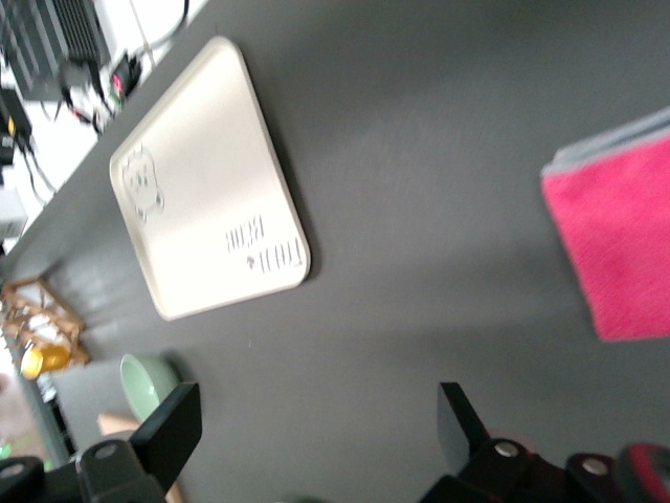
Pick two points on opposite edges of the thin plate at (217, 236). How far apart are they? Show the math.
Physical span: about 27.4 cm
Edge pixels: (166, 91), (239, 300)
Span in the image = sqrt((239 - 166)^2 + (300 - 91)^2) = 221 px
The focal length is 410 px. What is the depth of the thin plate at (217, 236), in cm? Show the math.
Distance from the camera = focal length * physical span / span in the image = 410 * 27.4 / 221 = 50.8 cm
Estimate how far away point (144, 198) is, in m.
0.611
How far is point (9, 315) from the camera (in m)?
1.057
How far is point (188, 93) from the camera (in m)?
0.478
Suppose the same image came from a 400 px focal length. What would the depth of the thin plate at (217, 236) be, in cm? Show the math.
Distance from the camera = focal length * physical span / span in the image = 400 * 27.4 / 221 = 49.6 cm
